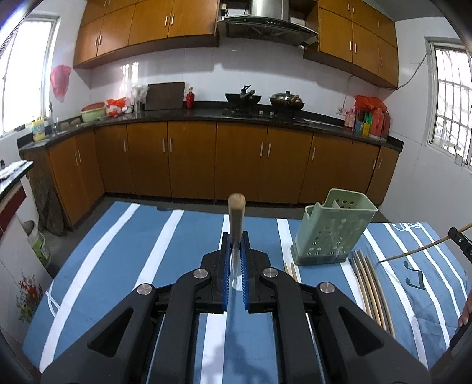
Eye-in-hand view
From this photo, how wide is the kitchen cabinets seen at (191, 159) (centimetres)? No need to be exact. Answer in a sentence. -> The width of the kitchen cabinets seen at (191, 159) is 38 centimetres.
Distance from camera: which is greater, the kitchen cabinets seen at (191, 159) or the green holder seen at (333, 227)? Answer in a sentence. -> Of the pair the kitchen cabinets seen at (191, 159) and the green holder seen at (333, 227), the one farther out is the kitchen cabinets.
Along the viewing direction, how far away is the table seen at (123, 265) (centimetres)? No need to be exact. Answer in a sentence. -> In this image, the depth of the table seen at (123, 265) is roughly 28 centimetres.
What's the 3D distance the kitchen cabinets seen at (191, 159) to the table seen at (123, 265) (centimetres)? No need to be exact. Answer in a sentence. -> In the real scene, the kitchen cabinets seen at (191, 159) and the table seen at (123, 265) are separated by 121 centimetres, point to point.
